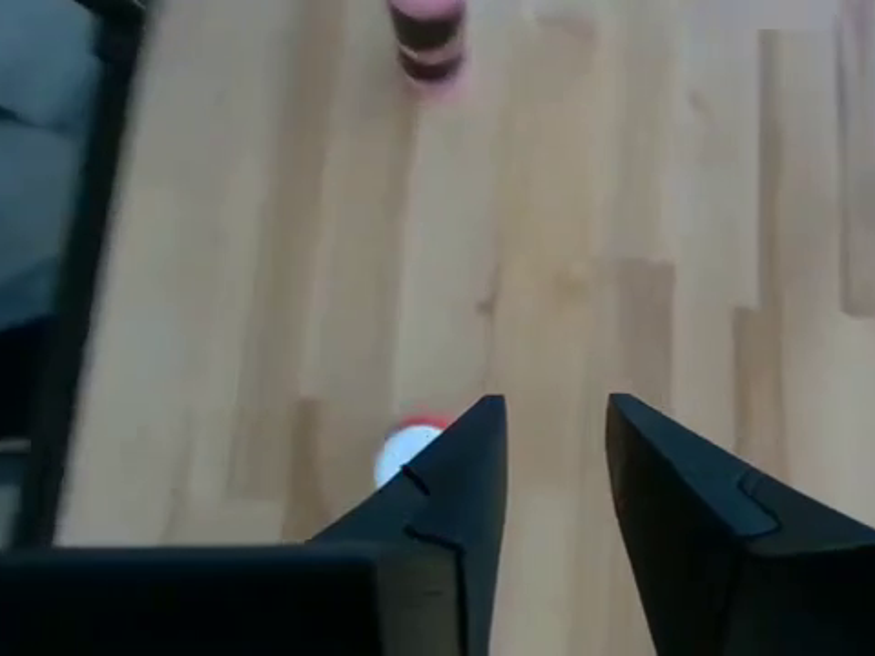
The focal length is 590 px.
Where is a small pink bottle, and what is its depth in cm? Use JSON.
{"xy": [440, 57], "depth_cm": 26.8}
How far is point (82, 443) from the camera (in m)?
0.266
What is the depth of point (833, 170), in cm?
30.8
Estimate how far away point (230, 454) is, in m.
0.269
